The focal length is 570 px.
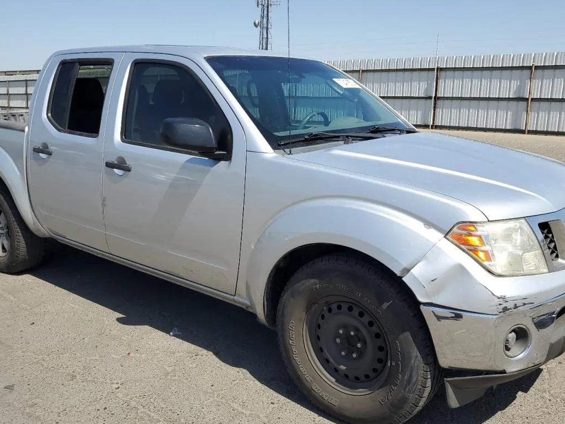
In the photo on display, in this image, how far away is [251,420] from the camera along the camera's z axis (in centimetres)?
299

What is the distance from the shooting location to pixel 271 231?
120 inches

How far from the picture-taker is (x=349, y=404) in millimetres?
2893

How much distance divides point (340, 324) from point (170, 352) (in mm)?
1374

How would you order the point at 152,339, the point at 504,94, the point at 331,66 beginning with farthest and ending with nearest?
the point at 504,94 > the point at 331,66 > the point at 152,339

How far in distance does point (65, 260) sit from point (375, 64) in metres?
20.1

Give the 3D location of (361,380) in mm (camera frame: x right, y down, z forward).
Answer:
(406, 861, 2899)

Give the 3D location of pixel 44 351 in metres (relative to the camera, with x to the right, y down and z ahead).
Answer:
(-1.59, 0.93, 3.73)

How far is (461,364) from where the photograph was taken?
254cm

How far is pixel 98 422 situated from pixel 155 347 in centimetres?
90

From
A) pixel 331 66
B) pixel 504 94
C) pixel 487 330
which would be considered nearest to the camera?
pixel 487 330

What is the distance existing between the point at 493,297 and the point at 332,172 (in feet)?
3.19

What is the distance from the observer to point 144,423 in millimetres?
2941

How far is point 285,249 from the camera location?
118 inches

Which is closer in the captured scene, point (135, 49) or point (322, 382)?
point (322, 382)

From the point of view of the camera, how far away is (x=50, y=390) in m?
3.24

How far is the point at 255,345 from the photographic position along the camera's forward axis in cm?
389

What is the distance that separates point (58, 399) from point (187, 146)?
5.25ft

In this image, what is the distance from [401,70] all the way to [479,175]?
2113 centimetres

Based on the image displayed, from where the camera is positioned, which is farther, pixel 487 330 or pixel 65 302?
pixel 65 302

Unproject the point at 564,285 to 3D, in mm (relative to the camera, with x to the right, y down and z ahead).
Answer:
(1268, 332, 2581)

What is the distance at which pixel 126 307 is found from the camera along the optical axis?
4.50m

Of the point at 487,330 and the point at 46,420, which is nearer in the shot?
the point at 487,330
